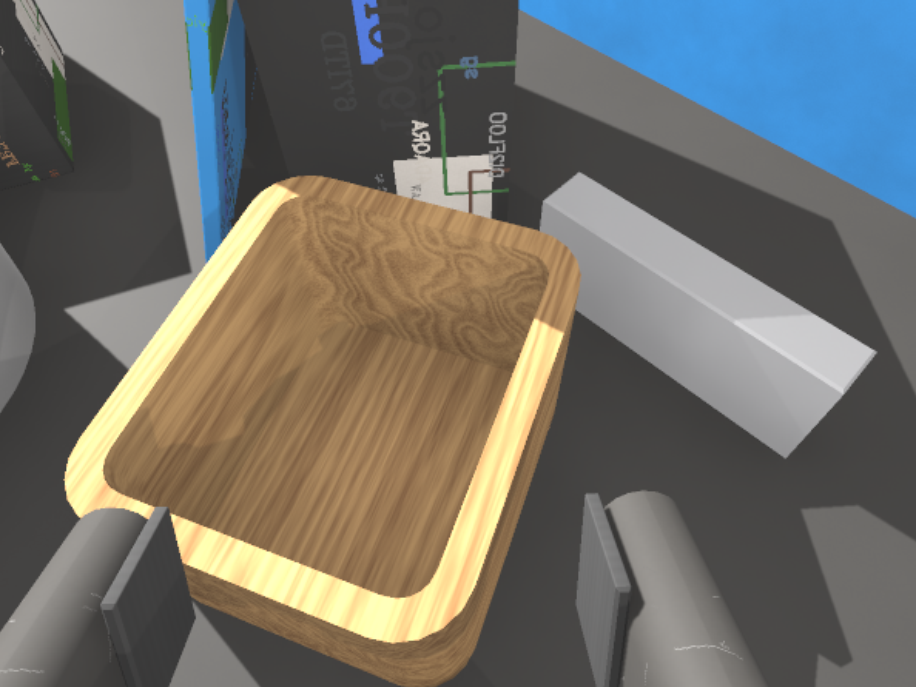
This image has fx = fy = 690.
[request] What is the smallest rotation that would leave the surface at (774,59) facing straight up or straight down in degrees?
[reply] 90 degrees
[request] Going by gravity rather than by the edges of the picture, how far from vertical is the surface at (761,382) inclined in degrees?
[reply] 0 degrees
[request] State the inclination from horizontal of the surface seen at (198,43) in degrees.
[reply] 90 degrees
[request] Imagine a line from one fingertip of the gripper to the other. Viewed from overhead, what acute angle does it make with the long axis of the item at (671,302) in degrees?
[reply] 47 degrees
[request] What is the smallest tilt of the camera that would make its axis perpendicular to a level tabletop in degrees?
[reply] 34 degrees
